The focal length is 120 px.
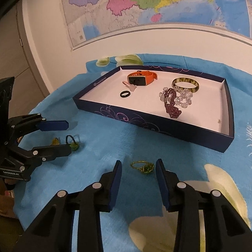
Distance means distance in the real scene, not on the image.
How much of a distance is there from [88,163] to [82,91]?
0.179 m

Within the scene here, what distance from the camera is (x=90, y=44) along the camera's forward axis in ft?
1.465

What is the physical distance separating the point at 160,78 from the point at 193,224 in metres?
0.296

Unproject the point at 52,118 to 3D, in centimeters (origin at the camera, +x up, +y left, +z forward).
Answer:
(2.3, 19.5, 27.1)

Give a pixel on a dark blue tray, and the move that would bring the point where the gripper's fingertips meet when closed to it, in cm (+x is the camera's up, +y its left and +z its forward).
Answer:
(152, 122), offset (5.0, -2.1, 2.5)

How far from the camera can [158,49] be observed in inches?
12.43

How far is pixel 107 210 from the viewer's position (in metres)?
0.061

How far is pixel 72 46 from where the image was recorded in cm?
51.1

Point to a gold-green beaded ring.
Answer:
[143, 167]

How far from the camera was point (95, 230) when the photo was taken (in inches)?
1.54

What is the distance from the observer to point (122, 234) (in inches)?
3.17

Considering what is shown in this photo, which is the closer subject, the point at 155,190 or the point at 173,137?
the point at 155,190

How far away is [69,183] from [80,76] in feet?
1.548

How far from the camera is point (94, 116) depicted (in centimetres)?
22.5

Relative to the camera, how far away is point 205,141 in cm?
11.8

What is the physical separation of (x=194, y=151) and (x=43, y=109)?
0.434 m

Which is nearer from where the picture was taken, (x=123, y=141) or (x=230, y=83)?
(x=123, y=141)

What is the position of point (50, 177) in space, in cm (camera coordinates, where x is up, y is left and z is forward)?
(-7.7, 12.0, 14.7)

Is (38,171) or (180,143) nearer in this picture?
(180,143)
